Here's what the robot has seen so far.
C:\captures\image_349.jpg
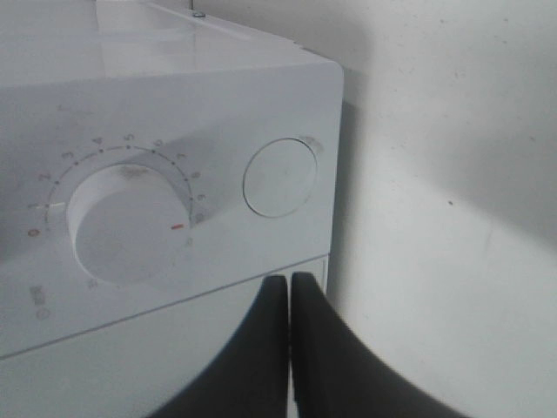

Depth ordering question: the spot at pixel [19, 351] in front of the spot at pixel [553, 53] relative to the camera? no
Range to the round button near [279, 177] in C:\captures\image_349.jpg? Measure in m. 0.18 m
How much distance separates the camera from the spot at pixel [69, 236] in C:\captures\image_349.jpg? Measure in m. 0.15 m
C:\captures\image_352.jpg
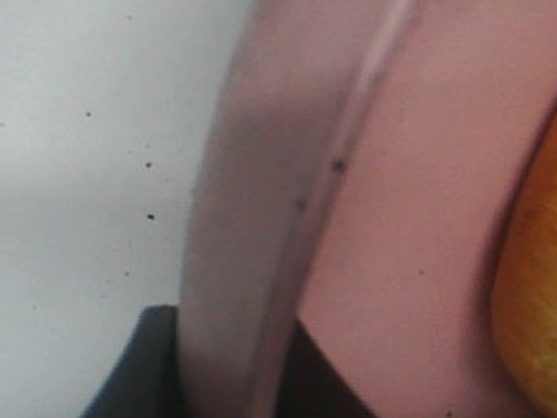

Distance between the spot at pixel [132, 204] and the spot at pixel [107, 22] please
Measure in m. 0.05 m
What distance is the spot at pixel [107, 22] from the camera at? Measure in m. 0.19 m
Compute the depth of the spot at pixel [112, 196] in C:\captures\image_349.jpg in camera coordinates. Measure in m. 0.13 m
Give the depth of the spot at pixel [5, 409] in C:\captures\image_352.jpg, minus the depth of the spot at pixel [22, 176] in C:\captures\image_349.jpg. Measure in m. 0.06 m
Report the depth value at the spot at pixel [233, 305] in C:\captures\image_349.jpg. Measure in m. 0.20 m
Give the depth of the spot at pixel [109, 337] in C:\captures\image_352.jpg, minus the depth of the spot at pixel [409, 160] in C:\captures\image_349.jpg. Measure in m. 0.03 m
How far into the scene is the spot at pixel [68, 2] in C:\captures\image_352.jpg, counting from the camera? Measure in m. 0.18 m
